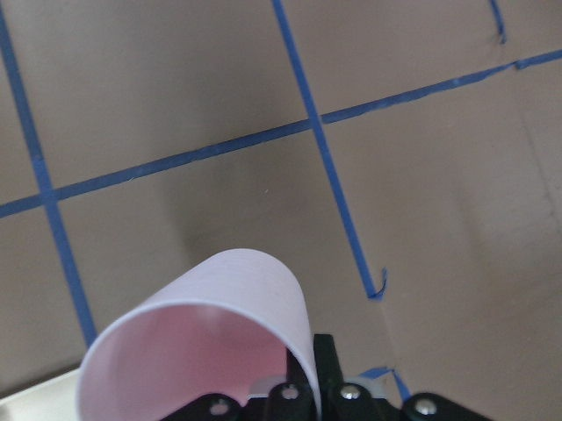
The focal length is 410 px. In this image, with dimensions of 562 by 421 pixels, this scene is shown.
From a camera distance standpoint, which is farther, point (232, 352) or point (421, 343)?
point (421, 343)

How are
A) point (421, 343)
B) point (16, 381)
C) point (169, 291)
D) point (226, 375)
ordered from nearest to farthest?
point (169, 291) → point (226, 375) → point (16, 381) → point (421, 343)

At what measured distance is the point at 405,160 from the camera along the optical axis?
393 mm

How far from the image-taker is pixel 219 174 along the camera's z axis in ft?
1.175

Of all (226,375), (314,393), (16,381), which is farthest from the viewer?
(16,381)

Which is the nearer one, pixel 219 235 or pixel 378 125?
pixel 219 235

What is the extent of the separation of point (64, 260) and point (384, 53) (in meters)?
0.342

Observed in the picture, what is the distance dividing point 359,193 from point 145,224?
0.194m

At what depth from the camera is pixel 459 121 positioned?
406 millimetres

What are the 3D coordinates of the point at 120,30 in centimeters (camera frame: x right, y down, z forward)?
(-13.9, -15.6, 34.8)

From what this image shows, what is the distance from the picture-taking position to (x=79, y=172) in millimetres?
337

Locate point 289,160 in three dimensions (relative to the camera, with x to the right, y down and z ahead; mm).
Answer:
(6, -47, 371)

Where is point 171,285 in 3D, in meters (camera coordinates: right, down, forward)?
(-0.041, 0.027, 0.150)

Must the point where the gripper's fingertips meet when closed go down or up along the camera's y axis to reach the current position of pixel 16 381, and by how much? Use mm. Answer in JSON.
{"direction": "down", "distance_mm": 75}

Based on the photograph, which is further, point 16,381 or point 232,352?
point 16,381

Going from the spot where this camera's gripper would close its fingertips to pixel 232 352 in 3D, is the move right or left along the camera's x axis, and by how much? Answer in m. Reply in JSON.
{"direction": "left", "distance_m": 0.037}

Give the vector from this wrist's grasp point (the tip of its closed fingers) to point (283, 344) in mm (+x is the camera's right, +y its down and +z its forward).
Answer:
(-12, 8, 40)

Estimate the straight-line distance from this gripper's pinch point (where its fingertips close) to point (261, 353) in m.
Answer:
0.047

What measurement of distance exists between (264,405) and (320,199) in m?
0.272

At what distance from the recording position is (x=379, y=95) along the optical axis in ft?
1.283

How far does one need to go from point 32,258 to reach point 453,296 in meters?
0.376

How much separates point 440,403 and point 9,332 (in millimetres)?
338

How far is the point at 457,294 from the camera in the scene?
1.302 feet

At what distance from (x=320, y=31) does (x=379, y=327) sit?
0.930 feet

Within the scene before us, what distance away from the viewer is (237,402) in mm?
108

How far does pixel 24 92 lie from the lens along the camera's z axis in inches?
13.05

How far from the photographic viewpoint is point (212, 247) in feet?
1.162
